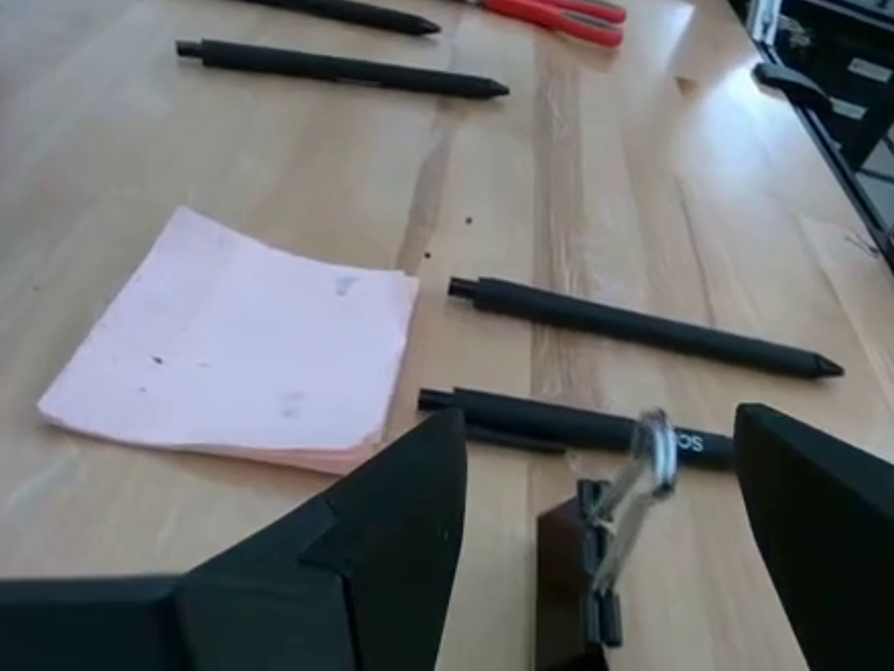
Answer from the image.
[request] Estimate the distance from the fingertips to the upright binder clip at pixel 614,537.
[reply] approximately 2.4 cm
